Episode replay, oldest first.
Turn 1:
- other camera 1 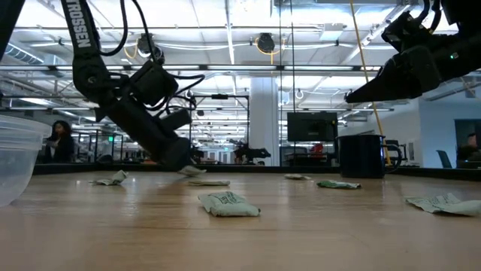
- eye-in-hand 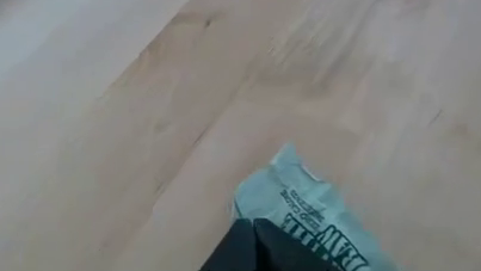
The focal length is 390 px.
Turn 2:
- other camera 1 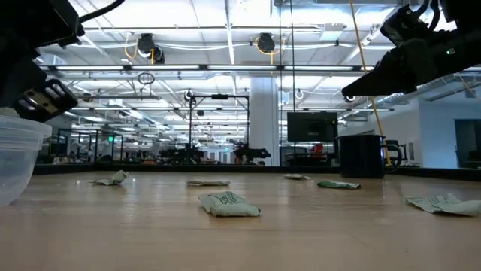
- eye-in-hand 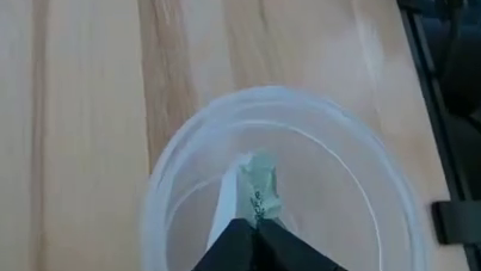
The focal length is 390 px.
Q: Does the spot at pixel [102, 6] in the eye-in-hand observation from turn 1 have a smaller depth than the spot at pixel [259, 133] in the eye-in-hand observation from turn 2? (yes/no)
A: yes
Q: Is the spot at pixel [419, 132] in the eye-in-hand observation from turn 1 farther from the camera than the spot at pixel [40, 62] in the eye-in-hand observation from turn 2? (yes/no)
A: no
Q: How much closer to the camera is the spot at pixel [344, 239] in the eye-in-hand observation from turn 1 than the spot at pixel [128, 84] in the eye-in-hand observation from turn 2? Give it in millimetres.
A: 77
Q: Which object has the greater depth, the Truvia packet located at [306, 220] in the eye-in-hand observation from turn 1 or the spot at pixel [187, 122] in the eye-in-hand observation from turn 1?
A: spot at pixel [187, 122] in the eye-in-hand observation from turn 1
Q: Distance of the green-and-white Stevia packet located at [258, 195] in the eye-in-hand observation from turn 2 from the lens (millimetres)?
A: 112
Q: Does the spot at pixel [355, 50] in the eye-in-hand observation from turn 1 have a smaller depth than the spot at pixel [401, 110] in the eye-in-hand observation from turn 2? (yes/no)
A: yes
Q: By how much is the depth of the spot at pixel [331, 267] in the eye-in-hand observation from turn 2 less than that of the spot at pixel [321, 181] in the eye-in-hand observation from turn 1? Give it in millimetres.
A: 38
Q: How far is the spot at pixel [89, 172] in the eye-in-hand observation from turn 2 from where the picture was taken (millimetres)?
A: 156
